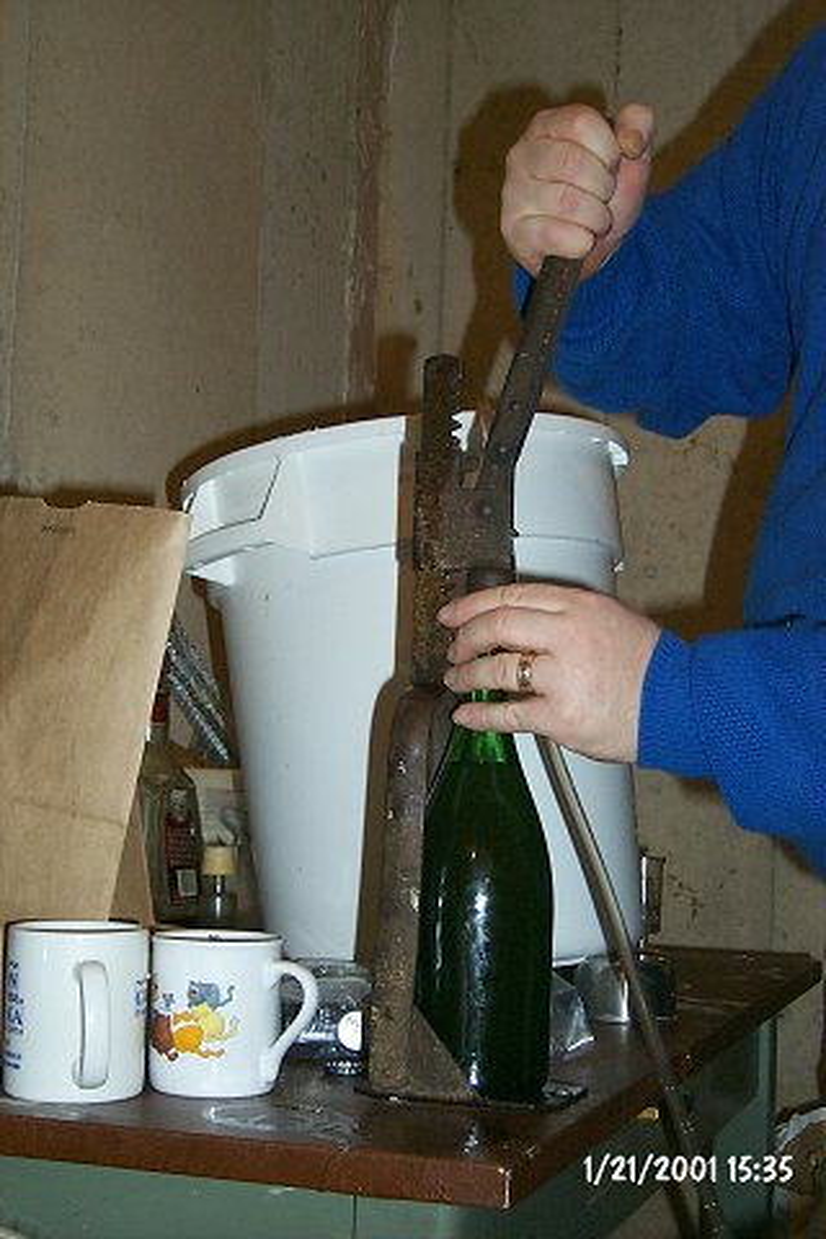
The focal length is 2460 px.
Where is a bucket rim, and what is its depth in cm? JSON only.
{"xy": [383, 429], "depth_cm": 172.5}
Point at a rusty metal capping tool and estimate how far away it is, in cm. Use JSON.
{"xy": [422, 708], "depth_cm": 152.6}
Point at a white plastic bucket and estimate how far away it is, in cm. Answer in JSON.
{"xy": [349, 656], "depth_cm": 175.5}
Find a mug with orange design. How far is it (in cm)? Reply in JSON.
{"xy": [220, 1010], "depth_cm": 151.4}
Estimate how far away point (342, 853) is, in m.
1.758
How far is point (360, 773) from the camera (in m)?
1.753
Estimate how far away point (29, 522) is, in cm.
164.8
